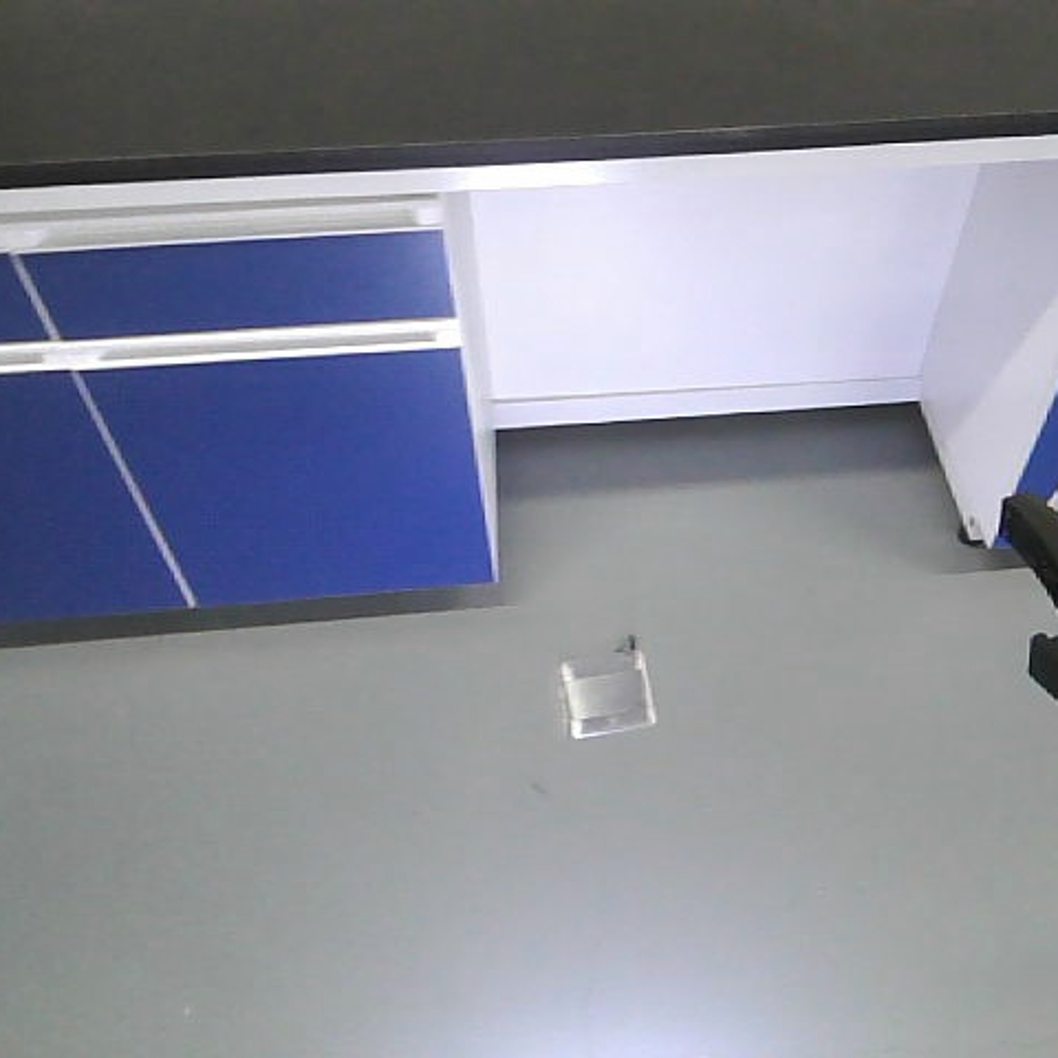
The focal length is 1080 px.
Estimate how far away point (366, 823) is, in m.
1.366
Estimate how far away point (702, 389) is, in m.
1.708
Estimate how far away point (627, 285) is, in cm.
154.8
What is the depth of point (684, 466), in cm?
172.9
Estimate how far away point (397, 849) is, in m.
1.346
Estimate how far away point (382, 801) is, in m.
1.384
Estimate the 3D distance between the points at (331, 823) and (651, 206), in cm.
90.1
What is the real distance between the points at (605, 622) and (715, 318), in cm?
47.7
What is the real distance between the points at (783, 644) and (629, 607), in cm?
22.6
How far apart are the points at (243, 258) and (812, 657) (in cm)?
89.0
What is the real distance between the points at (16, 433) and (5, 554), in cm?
22.9
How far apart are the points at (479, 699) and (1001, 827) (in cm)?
69.3
